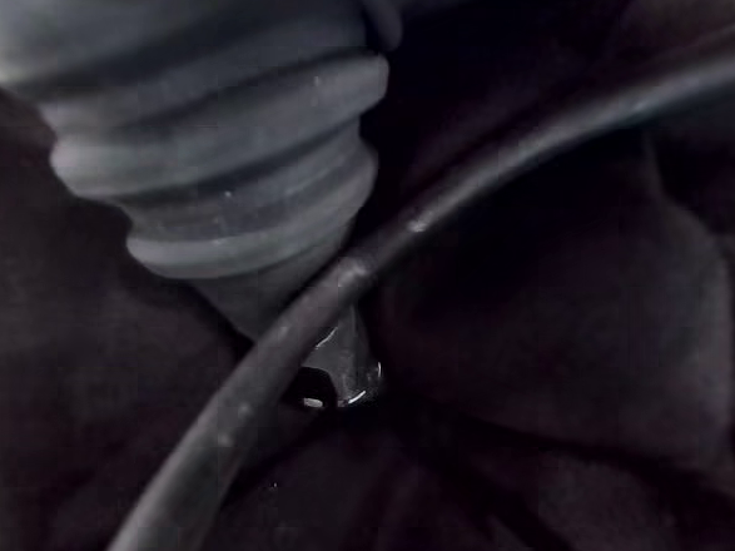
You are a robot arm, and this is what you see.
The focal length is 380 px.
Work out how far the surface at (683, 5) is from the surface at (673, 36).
5 mm
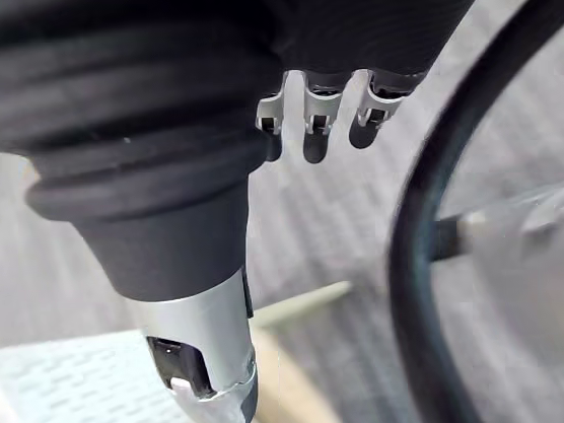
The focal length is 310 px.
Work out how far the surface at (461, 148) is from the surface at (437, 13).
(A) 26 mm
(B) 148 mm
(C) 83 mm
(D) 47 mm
(C) 83 mm
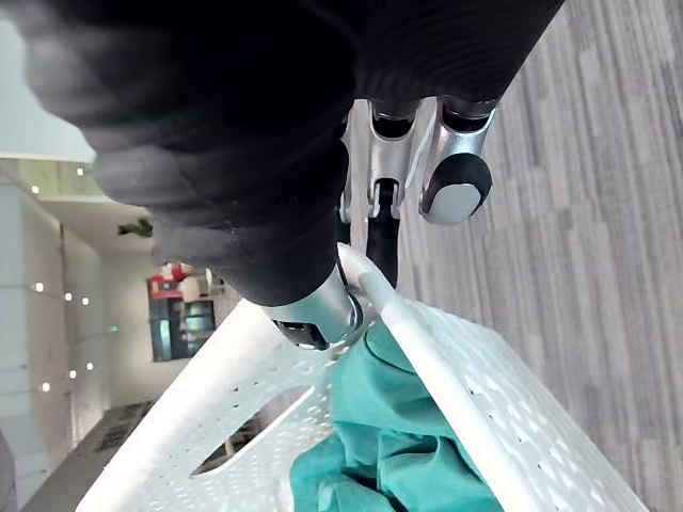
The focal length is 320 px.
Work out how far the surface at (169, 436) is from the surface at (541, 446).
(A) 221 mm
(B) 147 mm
(B) 147 mm
